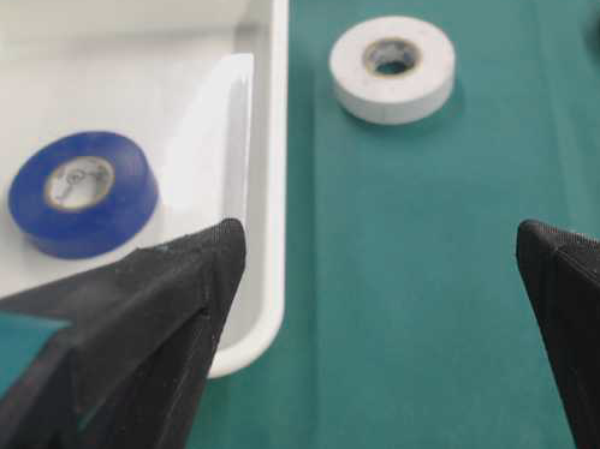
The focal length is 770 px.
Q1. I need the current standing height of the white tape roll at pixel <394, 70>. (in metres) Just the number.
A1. 0.019

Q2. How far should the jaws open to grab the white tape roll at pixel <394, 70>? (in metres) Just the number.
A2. 0.074

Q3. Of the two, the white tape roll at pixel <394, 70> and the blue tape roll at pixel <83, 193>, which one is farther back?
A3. white tape roll

